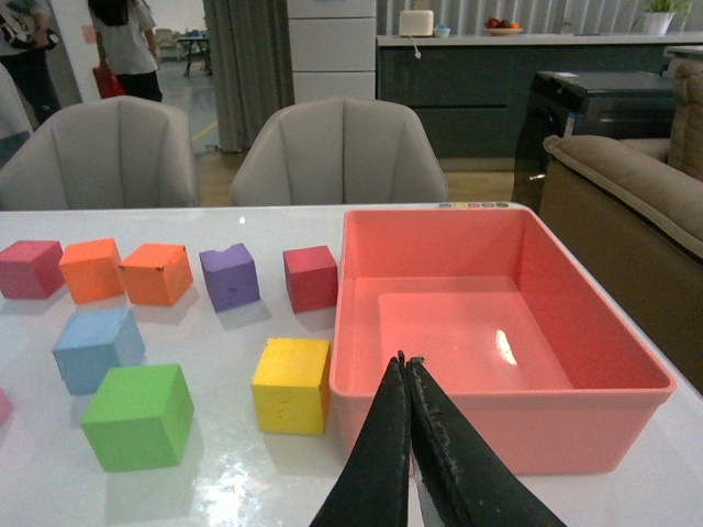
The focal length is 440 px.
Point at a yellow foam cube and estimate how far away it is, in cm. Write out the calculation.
Pixel: (289, 383)
Endpoints: (289, 432), (291, 338)
Span in pixels = sqrt((291 - 289)^2 + (432 - 338)^2) = 94 px
True span: about 8.4 cm
Depth = focal length * true span / span in pixels = 440 * 8.4 / 94 = 39.3 cm
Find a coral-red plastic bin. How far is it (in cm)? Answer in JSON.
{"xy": [472, 290], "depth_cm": 59.2}
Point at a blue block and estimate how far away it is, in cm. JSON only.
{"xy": [99, 340], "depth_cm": 41.7}
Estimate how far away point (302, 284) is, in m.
0.537
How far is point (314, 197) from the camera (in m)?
1.067
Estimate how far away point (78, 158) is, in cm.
104.5
